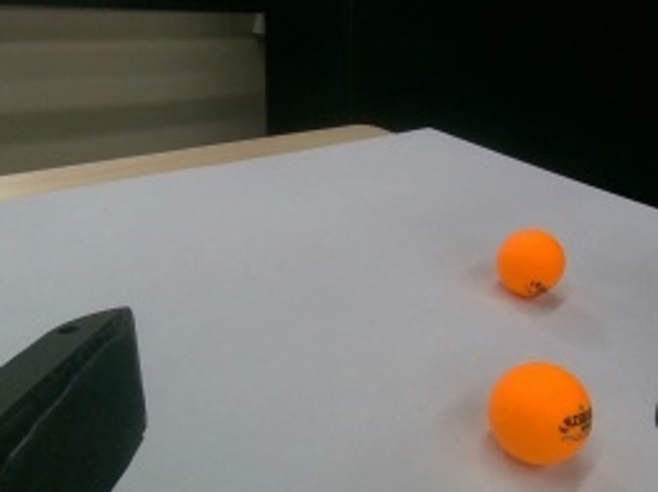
The width of the ball near (541, 404) is 3.6 centimeters.
From the lens, the ball near (541, 404) is about 20.3 centimeters away.
